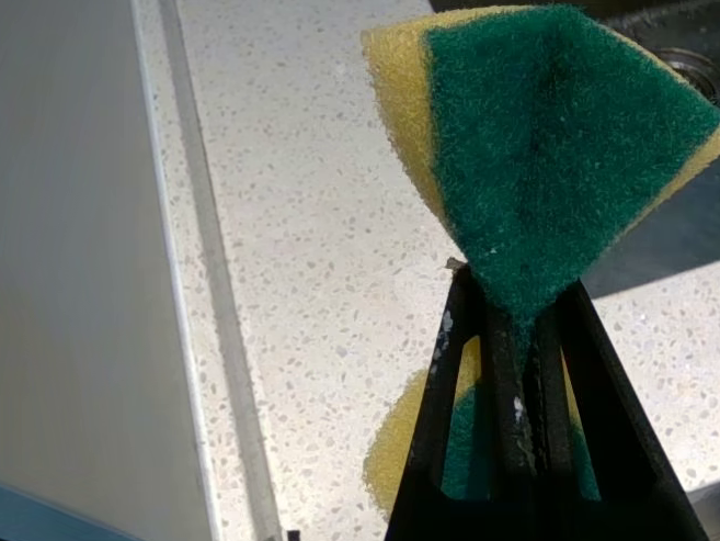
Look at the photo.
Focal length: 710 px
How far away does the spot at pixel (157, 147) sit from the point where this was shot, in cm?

37.9 cm

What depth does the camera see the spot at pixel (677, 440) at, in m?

0.289 m

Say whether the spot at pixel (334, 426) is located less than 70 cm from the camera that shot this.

Yes

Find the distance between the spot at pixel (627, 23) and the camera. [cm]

73.9 cm

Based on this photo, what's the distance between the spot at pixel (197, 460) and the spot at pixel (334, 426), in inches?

2.5 in

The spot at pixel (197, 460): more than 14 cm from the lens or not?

Yes

